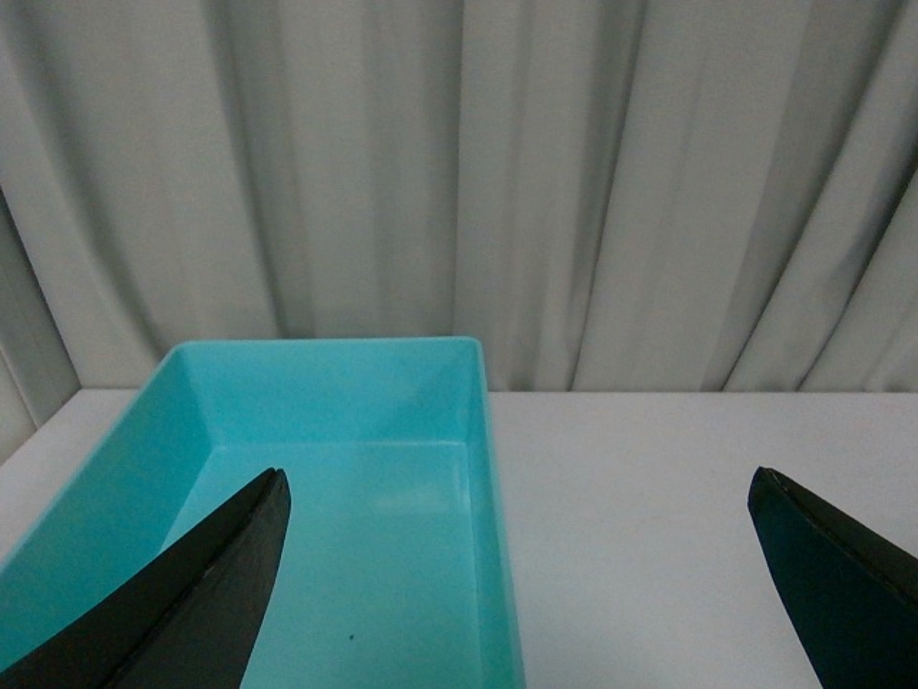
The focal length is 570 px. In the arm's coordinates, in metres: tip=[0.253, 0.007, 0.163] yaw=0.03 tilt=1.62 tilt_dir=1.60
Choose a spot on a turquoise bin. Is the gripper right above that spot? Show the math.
Turquoise bin: at (489, 477)
Going straight down, the gripper lands: below the image
Offset right in the image: about 0.012 m
Offset up in the image: about 0.172 m
Image right, in the arm's axes = (cos(yaw), sin(yaw)) = (cos(0.03), sin(0.03)) = (1.000, 0.030)
Image up, in the arm's axes = (-sin(yaw), cos(yaw)) = (-0.030, 1.000)
Move = offset right * image right + offset up * image up = 0.012 * (1.000, 0.030) + 0.172 * (-0.030, 1.000) = (0.007, 0.172) m
Target = tip + move = (0.253, 0.007) + (0.007, 0.172) = (0.260, 0.179) m
Distance to move = sqrt(0.007^2 + 0.172^2) = 0.172 m
Lined up (within 0.02 m)? 0.172 >= 0.02, so no
